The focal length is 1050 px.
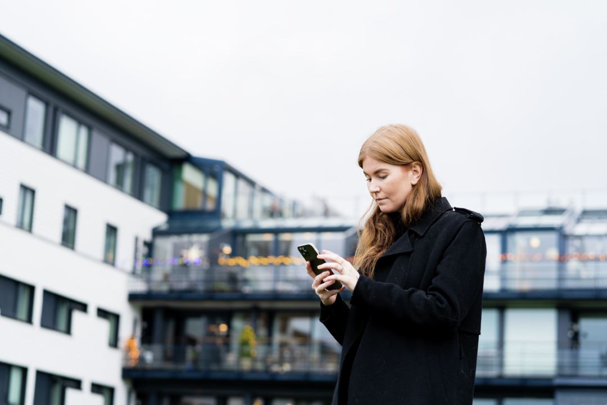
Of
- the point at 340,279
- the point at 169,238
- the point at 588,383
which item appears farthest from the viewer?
the point at 169,238

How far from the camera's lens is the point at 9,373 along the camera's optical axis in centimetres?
2967

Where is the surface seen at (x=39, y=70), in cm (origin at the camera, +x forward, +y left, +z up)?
(3120, 784, 391)

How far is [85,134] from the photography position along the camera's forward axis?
112ft

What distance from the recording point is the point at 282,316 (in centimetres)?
3719

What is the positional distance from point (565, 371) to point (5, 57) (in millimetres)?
19187

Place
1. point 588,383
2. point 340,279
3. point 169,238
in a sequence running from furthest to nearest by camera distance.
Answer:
point 169,238
point 588,383
point 340,279

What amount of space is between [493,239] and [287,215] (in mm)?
9483

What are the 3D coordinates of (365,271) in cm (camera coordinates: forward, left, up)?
(340, -20, -22)

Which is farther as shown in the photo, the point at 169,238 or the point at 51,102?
the point at 169,238

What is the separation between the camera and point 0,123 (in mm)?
29594

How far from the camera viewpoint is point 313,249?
3182mm

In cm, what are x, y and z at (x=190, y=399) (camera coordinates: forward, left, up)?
(3638, 391, -680)

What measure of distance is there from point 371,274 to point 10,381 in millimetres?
28057

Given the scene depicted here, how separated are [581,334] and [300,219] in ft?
36.2

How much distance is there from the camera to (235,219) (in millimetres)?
40125

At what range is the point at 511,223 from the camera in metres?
35.0

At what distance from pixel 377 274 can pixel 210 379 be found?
32947 millimetres

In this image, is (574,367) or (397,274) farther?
(574,367)

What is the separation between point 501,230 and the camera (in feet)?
115

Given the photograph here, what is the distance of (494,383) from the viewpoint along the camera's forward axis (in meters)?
32.7

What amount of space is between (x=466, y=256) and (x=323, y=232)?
33.7 m
